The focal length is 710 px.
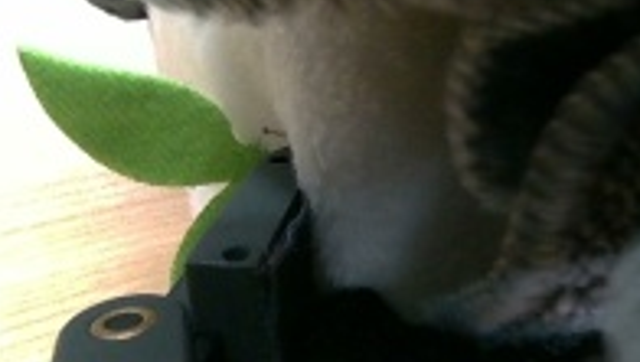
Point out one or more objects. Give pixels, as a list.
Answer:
- panda toy [416,197]

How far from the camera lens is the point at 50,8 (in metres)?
0.201

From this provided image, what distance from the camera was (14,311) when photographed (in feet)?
0.473

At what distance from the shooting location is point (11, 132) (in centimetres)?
17.2

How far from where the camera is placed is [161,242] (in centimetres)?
15.8

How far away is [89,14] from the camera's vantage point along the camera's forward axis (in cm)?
20.1

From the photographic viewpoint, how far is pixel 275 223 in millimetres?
90

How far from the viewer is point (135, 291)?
0.491 feet

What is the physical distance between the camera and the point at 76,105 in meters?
0.105

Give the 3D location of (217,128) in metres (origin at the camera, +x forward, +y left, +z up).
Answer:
(0.110, 0.015, 0.008)

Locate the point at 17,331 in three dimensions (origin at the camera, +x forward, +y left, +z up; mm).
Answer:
(142, 54, -28)

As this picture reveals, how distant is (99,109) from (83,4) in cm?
10.9
